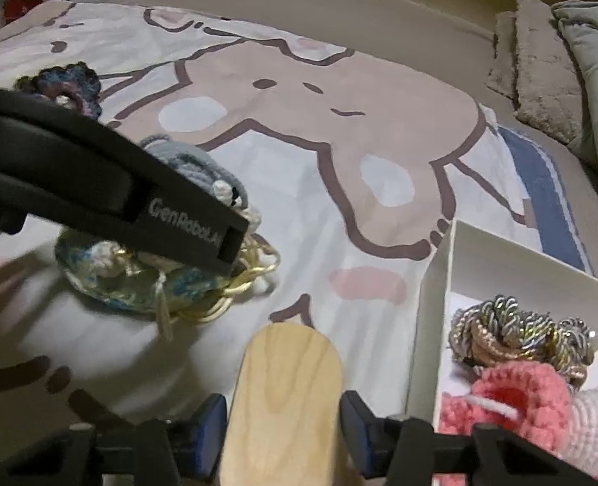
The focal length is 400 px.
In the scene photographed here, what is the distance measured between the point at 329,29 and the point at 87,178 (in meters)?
0.646

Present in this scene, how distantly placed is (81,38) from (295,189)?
0.388 m

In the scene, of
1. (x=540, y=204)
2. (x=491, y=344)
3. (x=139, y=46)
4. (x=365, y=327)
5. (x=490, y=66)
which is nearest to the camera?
(x=491, y=344)

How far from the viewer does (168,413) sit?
15.5 cm

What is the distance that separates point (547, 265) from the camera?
0.678 feet

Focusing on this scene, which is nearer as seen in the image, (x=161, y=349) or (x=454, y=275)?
(x=161, y=349)

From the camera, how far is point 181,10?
0.511 metres

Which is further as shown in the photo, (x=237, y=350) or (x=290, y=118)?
(x=290, y=118)

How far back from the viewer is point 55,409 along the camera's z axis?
5.52 inches

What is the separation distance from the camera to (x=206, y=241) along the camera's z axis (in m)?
0.102

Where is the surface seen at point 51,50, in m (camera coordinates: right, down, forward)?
(-0.295, -0.248, 0.387)

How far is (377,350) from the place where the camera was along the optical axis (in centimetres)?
19.5

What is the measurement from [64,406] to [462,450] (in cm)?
15.5

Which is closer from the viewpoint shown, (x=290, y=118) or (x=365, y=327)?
(x=365, y=327)

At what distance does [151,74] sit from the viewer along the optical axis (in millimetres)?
363

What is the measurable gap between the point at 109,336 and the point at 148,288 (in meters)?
0.031

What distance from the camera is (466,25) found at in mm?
842

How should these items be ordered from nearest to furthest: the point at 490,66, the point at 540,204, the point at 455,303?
the point at 455,303 < the point at 540,204 < the point at 490,66

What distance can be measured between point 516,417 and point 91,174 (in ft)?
0.552

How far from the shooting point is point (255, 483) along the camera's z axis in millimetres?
103

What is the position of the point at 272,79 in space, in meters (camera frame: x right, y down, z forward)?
(-0.026, -0.169, 0.393)

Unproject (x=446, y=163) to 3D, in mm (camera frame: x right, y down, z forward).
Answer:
(128, -72, 334)

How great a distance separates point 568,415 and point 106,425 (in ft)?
0.629
